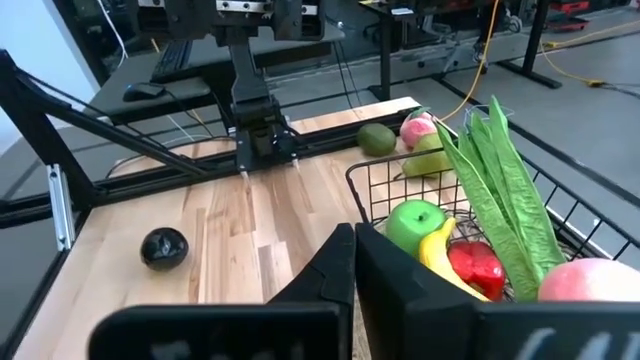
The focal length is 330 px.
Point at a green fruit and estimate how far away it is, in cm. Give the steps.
Position in the image: (376, 136)
Opposite edges: (357, 140), (395, 140)
Size in pixels = 395 - 357 = 38 px
Real size ≈ 7.5 cm
Depth = focal length · real size / size in pixels = 330 · 7.5 / 38 = 65.1 cm
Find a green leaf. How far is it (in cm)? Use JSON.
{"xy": [501, 235], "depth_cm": 35.4}
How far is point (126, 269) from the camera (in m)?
0.495
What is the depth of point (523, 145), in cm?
221.5
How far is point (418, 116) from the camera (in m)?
0.642
